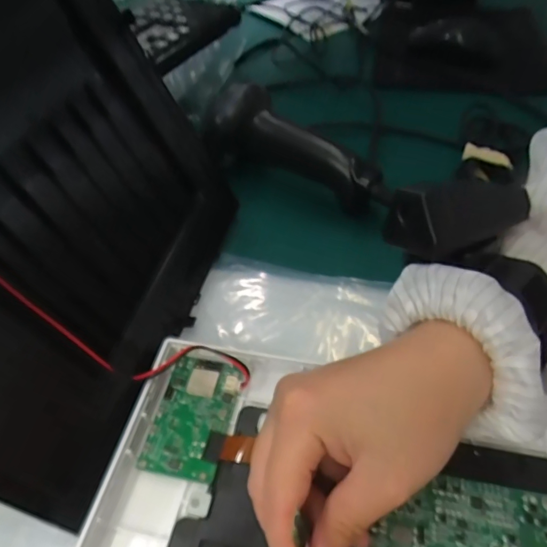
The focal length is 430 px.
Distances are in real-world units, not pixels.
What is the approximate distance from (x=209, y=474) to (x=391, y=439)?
9.8cm

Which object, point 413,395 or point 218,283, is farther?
point 218,283

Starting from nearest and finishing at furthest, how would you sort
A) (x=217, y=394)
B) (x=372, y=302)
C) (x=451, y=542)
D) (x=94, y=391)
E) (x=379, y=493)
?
(x=379, y=493) → (x=451, y=542) → (x=94, y=391) → (x=217, y=394) → (x=372, y=302)

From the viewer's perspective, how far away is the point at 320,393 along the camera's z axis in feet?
0.533

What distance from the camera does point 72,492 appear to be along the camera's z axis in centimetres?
18.6

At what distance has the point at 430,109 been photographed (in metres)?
0.471

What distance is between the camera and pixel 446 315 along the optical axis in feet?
0.598

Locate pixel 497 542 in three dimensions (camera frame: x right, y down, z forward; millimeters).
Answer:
(94, 112, 179)

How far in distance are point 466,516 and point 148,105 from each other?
0.282 meters

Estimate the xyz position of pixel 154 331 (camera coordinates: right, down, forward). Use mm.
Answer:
(-71, 35, 255)

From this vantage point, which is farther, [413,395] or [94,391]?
[94,391]

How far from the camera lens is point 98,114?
0.788 ft

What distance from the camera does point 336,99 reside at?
47.2cm

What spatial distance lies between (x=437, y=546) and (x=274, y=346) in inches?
5.07

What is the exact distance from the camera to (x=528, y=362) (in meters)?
0.162

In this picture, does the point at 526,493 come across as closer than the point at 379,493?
No

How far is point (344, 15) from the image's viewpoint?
574mm

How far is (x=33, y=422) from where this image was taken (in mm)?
175

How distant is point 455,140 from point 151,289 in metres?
0.306

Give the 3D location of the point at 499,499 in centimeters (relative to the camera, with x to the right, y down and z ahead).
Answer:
(10.0, 10.0, 18.9)

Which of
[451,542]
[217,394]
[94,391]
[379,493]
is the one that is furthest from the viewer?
[217,394]

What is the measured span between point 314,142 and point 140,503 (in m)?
0.272

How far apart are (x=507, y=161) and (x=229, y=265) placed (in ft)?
0.811
